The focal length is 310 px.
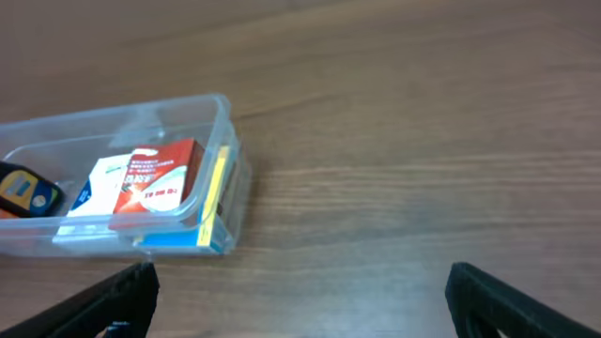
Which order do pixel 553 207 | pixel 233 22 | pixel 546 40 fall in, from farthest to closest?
1. pixel 233 22
2. pixel 546 40
3. pixel 553 207

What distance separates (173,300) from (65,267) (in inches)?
5.98

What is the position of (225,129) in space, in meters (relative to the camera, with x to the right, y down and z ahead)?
(-0.069, -0.037, 0.292)

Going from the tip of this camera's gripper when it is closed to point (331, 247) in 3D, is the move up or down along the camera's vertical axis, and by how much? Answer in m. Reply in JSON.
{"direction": "down", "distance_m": 0.038}

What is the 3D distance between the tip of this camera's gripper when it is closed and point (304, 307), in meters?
0.178

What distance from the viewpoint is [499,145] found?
29.9cm

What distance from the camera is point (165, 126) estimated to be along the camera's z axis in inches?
12.90

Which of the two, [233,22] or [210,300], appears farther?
[233,22]

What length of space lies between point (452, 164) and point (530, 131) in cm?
8.6

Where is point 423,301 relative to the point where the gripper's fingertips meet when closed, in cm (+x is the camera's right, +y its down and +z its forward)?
(9.7, 6.9, 14.0)

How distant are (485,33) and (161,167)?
1.435ft

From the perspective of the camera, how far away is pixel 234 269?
11.33 inches

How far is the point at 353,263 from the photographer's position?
0.870ft

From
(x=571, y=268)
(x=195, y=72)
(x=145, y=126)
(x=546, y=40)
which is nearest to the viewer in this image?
(x=571, y=268)

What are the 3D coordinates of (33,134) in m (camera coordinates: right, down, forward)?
(-0.311, -0.039, 0.354)

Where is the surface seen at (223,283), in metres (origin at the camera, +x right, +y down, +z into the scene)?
(-0.068, 0.107, 0.282)

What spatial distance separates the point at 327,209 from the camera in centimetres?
30.2

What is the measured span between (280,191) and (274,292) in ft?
0.345

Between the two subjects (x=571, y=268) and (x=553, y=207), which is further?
(x=553, y=207)

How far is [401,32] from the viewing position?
0.449 metres

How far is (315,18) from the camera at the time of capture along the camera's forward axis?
0.534 metres

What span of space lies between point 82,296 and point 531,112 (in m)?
0.390

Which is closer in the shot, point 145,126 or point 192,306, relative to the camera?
point 192,306

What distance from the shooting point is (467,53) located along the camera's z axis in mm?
390

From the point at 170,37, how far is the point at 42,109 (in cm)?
27.9

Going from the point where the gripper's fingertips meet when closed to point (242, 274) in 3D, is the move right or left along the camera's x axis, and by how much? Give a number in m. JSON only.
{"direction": "left", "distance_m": 0.051}

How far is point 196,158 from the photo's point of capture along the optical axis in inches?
11.85
